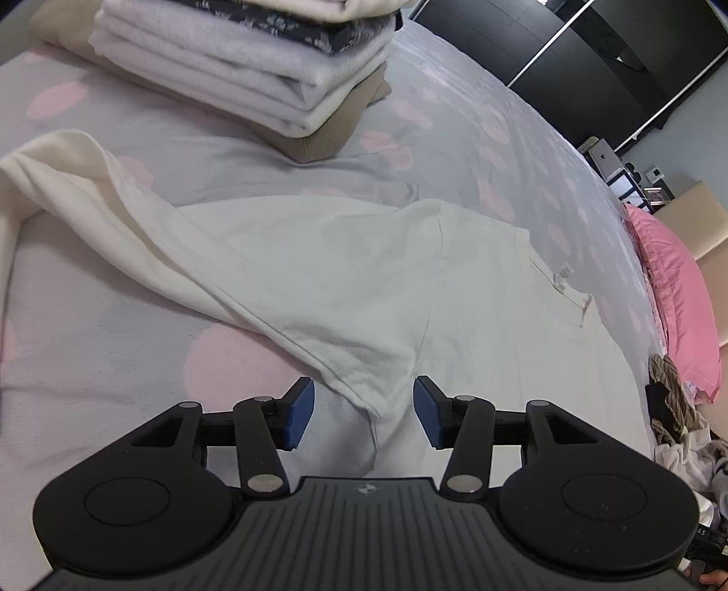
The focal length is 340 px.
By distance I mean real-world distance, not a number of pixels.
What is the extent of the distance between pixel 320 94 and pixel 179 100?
0.478ft

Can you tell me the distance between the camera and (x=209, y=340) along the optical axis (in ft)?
0.586

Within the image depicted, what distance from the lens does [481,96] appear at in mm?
724

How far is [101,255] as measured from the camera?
0.151 metres

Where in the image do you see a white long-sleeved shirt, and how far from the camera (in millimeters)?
[372, 272], 252 millimeters

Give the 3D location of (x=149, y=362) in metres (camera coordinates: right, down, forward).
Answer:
(-0.118, 0.031, 0.156)

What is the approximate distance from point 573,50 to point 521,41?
35.8 centimetres

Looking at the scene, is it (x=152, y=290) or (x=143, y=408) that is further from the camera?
(x=152, y=290)

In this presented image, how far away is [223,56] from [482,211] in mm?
339

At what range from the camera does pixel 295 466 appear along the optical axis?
17.1 centimetres

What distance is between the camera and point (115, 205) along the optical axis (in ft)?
0.520

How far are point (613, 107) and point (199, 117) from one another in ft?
8.407

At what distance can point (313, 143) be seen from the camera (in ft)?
0.848

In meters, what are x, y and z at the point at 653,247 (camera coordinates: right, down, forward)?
(1.040, -0.208, 0.899)

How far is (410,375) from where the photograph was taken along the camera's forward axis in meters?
0.222

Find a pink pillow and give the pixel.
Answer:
[679,296]

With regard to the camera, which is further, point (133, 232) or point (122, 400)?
point (133, 232)

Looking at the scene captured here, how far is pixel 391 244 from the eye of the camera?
0.874 ft

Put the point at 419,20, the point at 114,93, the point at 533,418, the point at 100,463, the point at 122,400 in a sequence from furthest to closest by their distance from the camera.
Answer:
the point at 419,20, the point at 114,93, the point at 122,400, the point at 533,418, the point at 100,463
